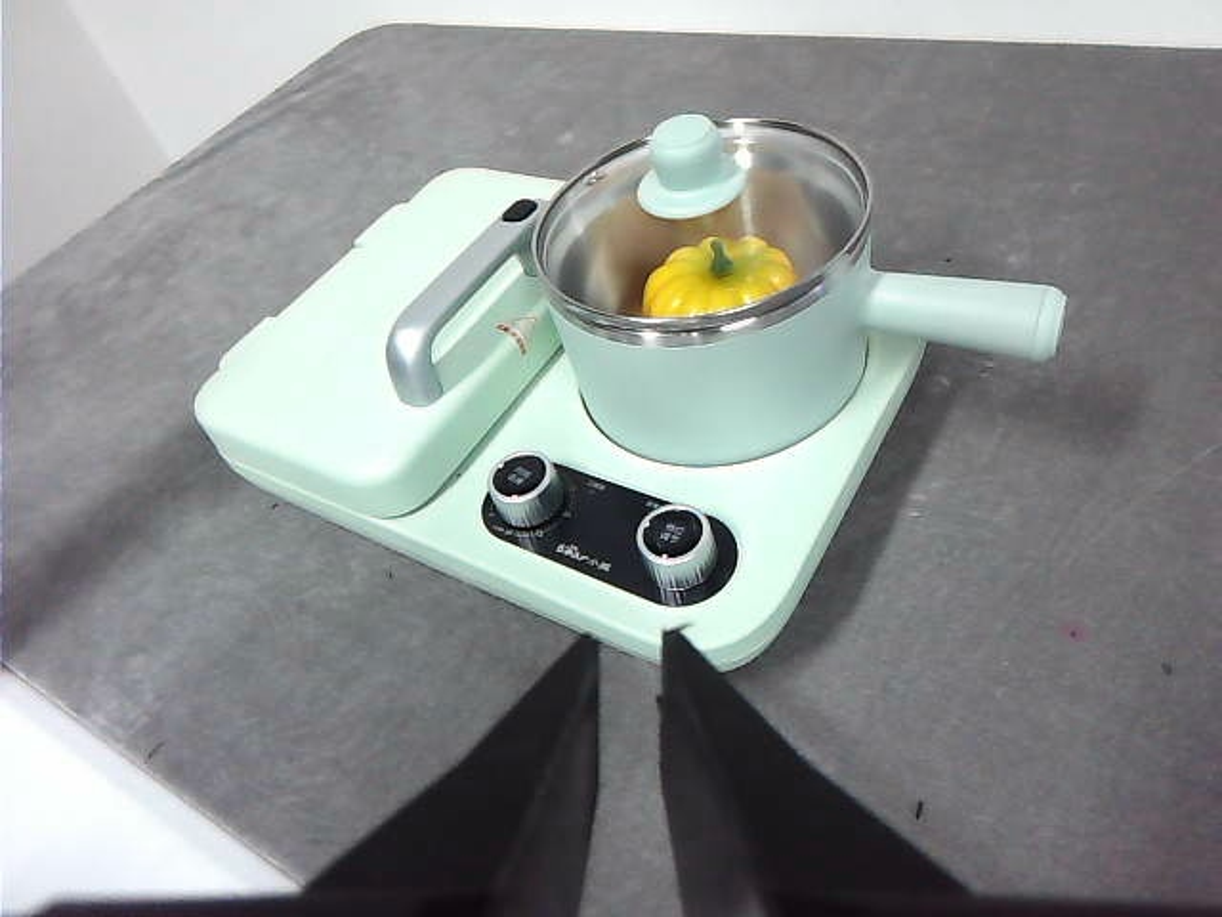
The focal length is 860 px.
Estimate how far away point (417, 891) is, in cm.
6.7
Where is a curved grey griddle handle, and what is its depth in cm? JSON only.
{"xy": [409, 344], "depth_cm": 42.8}
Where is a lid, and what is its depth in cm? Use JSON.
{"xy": [783, 182], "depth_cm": 42.5}
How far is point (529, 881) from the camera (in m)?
0.077
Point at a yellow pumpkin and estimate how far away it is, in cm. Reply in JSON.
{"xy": [715, 276], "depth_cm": 43.2}
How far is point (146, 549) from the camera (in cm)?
54.2
